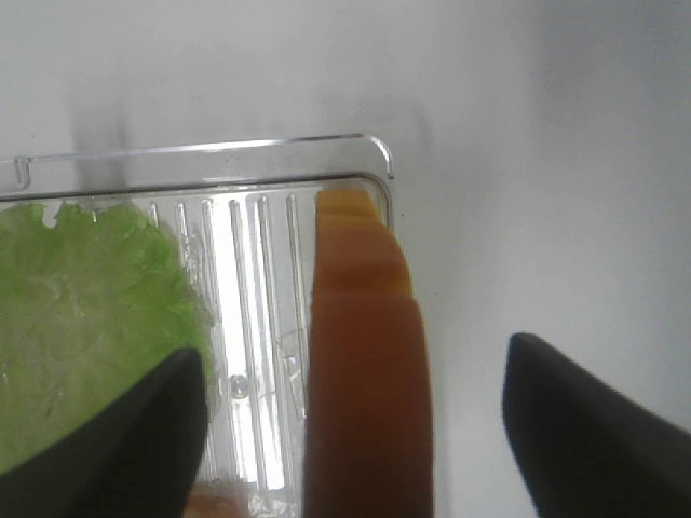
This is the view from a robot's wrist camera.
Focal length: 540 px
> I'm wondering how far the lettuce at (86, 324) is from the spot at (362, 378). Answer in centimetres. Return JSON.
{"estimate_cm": 14.8}
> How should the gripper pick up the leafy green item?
Close on it gently, so its thin, ruffled edge doesn't get crushed or torn.
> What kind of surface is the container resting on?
It is resting on a plain, smooth, pale grey surface.
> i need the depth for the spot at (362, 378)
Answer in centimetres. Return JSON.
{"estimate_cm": 8.2}
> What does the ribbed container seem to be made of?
Clear or pale plastic
